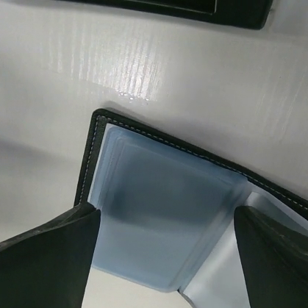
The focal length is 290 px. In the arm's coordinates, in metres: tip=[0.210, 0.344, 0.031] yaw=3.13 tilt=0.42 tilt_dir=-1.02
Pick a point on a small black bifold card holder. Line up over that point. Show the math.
Small black bifold card holder: pixel (150, 184)
Going straight down, the gripper lands at: (169, 203)
Error right in the picture ~ -0.010 m
Error up in the picture ~ 0.012 m
Picture right, in the arm's axes = (cos(yaw), sin(yaw)) = (cos(3.13), sin(3.13)) = (-1.000, 0.012)
Picture up, in the arm's axes = (-sin(yaw), cos(yaw)) = (-0.012, -1.000)
Move = error right * picture right + error up * picture up = -0.010 * (-1.000, 0.012) + 0.012 * (-0.012, -1.000) = (0.010, -0.012) m
Target = tip + move = (0.210, 0.344) + (0.010, -0.012) = (0.220, 0.332) m
Length of the move = sqrt(0.010**2 + (-0.012)**2) = 0.016 m
Lined up to begin with (within 0.02 m)? 0.016 < 0.02, so yes
